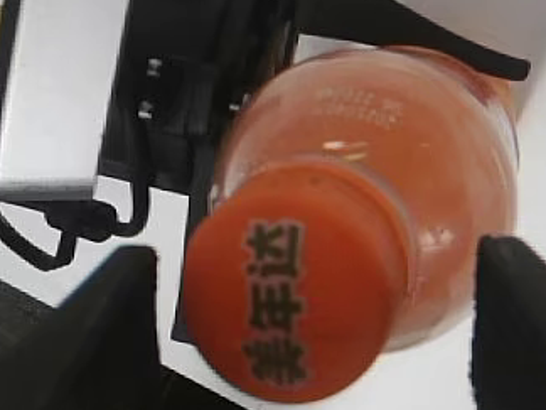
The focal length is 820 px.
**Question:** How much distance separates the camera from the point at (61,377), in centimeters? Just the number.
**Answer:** 8.7

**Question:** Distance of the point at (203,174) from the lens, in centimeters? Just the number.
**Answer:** 24.4

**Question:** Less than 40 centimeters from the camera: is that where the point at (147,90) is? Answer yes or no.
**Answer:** yes

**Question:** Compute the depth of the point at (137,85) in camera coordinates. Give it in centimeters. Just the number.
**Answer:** 22.6

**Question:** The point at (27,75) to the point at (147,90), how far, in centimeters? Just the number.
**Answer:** 5.1

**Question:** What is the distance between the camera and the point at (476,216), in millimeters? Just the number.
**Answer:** 138

